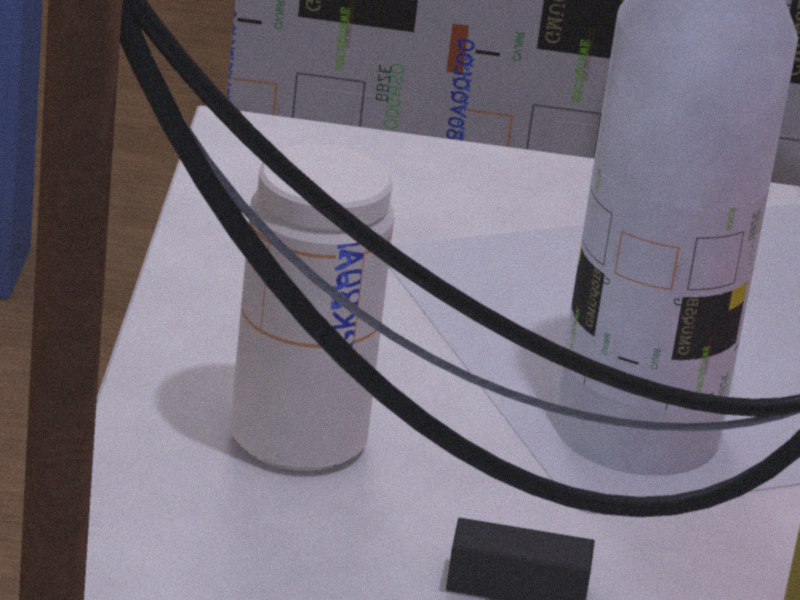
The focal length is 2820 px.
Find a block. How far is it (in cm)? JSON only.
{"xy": [518, 563], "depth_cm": 132.3}
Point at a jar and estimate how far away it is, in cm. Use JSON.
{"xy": [275, 354], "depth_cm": 137.7}
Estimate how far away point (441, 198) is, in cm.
168.7
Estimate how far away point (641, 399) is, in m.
1.421
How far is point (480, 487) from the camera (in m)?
1.418
